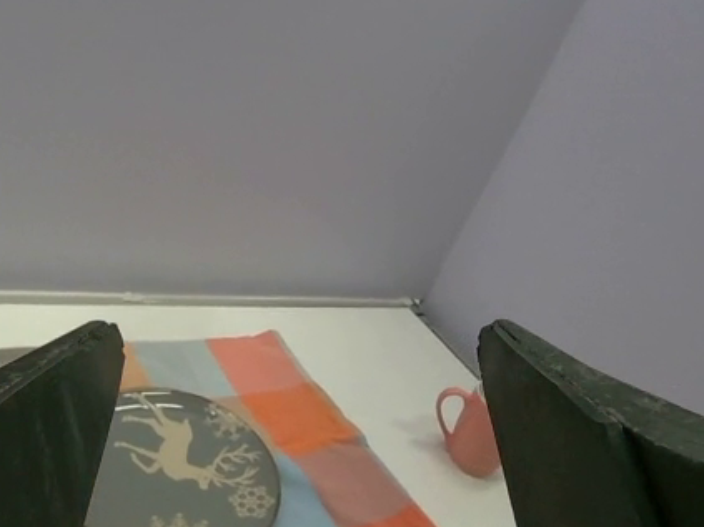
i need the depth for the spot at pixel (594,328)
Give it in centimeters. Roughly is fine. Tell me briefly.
It's 96 cm away.
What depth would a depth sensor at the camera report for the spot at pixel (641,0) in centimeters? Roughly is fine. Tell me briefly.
About 91 cm.
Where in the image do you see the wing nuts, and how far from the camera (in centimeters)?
I'd need a view that shows the wing nuts, and this one doesn't.
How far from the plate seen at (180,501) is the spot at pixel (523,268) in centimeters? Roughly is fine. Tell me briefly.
Close to 67 cm.
